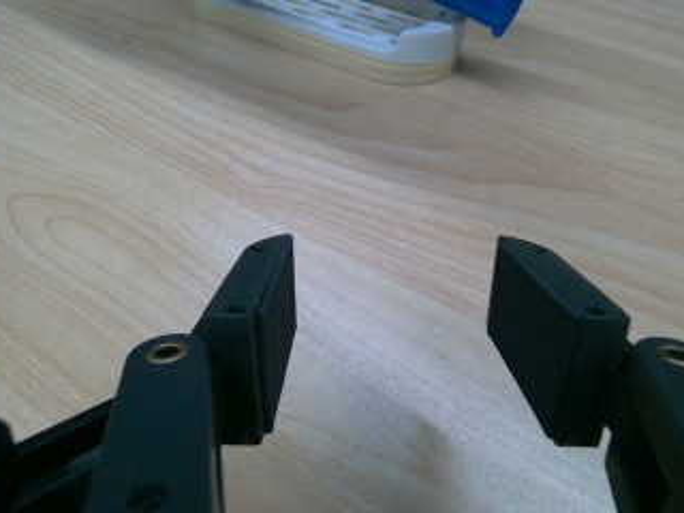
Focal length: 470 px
- what depth is the white tray located at (x=351, y=33) at
Roughly is fine. Say it as you would aloud.
- Twenty-three centimetres.
- Judge whether the spot at pixel (x=631, y=137) lies more than 40 centimetres away from the camera.
- No.
- Is the spot at pixel (x=561, y=176) nearer to the point the photo was taken from than the spot at pixel (x=605, y=300)?
- No.
- The spot at pixel (x=26, y=364) or the spot at pixel (x=610, y=69), which one's closer?
- The spot at pixel (x=26, y=364).
- How far does the spot at pixel (x=518, y=103) lie from the point of view of this shot? Roughly is fine. Say it as you would aloud.
- Twenty-three centimetres.
- Please tell me the depth of the spot at pixel (x=561, y=54) as seen from the camera. Roughly is fine. Say it as you would aloud.
- Twenty-six centimetres.
- Any idea how far the spot at pixel (x=605, y=300) is from the white tray located at (x=351, y=33)? Roughly is fine. Say it as you would aloud.
- Twenty centimetres.
